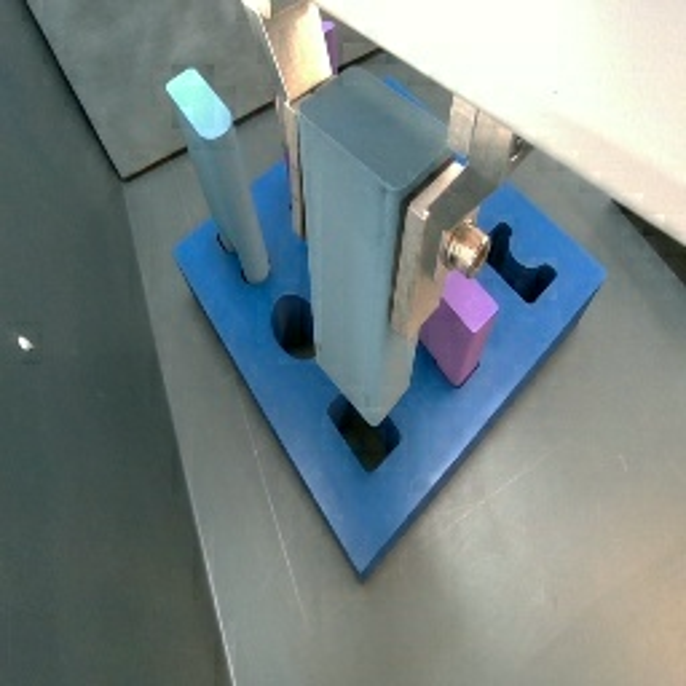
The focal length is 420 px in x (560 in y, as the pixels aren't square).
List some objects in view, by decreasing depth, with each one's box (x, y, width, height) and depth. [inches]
1. blue board with holes: [174, 163, 432, 416]; 12.3 in
2. purple block: [421, 271, 77, 115]; 9.4 in
3. light blue oval peg: [166, 70, 105, 214]; 9.0 in

